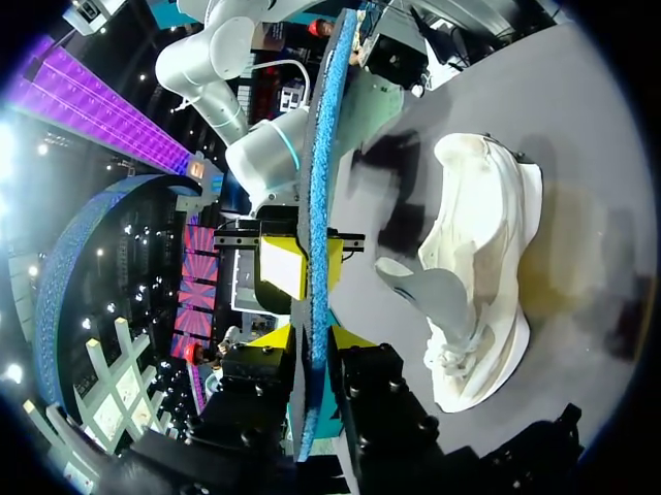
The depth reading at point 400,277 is 0.13 meters.
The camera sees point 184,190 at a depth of 5.09 meters.
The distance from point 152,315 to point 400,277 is 7.03 meters.
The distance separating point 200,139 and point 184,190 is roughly 1.71 meters.
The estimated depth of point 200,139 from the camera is 5.34 meters.
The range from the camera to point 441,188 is 0.30 meters.
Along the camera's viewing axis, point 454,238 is 0.18 meters out.
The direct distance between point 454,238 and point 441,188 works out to 0.16 meters.
